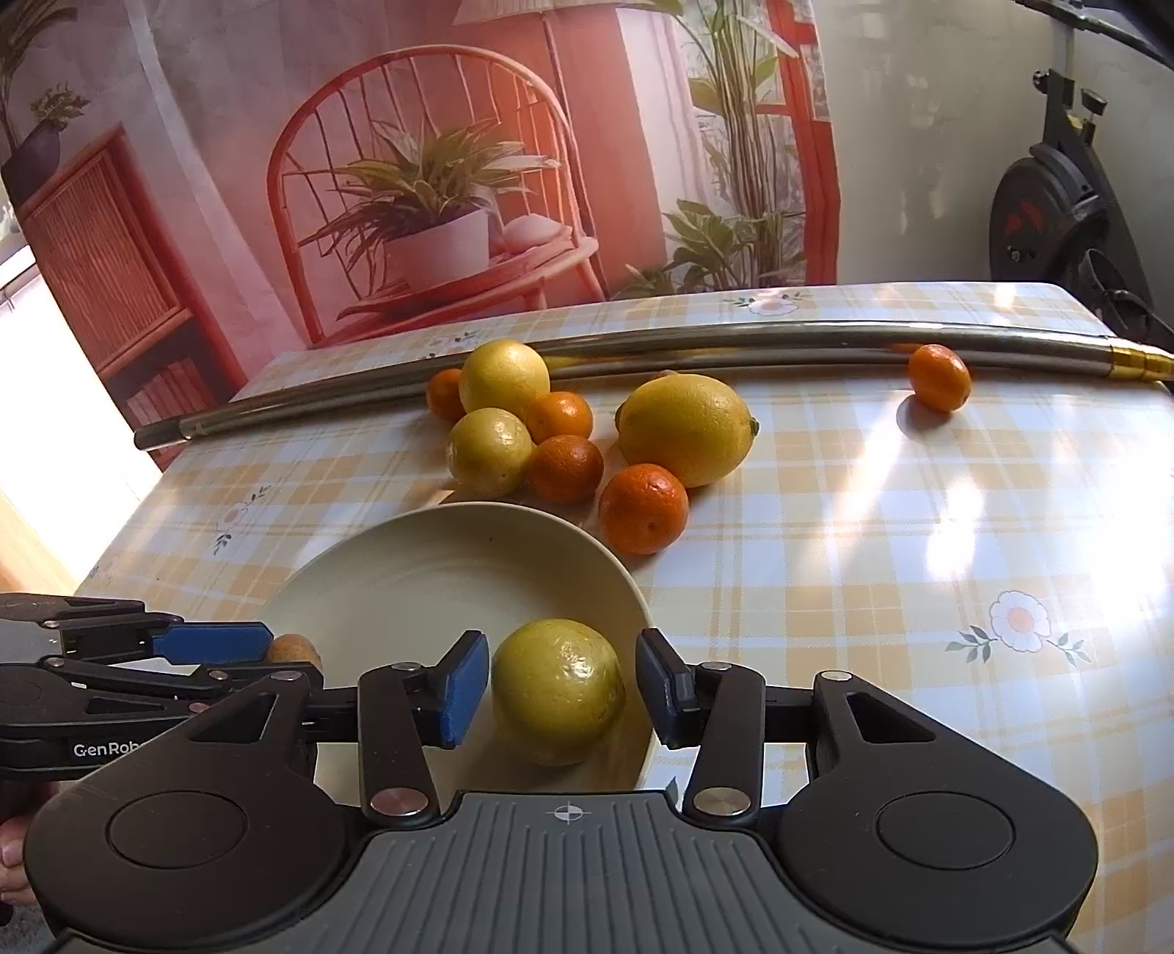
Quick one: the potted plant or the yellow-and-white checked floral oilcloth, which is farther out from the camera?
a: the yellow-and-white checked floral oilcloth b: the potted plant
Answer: b
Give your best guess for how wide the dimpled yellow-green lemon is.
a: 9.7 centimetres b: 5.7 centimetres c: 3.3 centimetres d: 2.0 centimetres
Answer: c
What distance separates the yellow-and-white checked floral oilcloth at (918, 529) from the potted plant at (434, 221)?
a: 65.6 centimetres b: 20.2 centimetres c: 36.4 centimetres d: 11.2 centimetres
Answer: a
